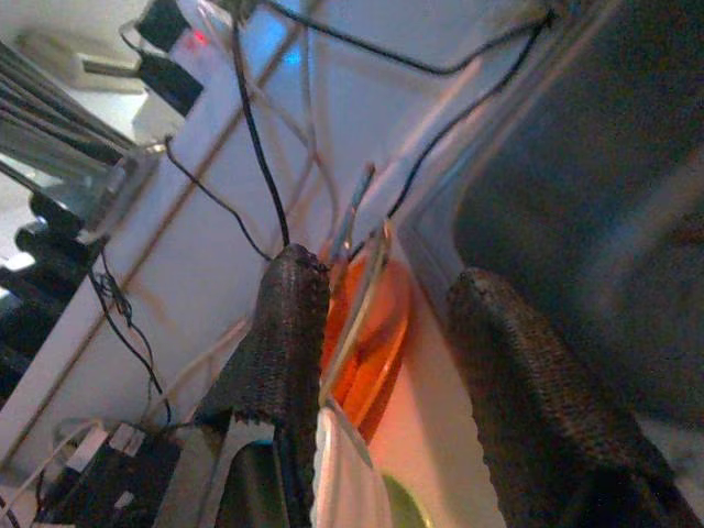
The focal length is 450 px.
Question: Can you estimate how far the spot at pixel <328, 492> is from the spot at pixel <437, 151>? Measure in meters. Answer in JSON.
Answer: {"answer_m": 0.405}

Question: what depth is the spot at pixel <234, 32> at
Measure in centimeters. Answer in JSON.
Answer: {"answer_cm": 42.3}

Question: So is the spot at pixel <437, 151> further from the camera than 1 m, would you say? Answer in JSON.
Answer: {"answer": false}

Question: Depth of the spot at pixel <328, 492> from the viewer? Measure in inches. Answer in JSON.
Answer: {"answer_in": 5.1}

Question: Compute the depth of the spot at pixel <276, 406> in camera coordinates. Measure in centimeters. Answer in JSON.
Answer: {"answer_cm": 6.1}

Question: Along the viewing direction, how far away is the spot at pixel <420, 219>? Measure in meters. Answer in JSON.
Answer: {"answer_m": 0.420}

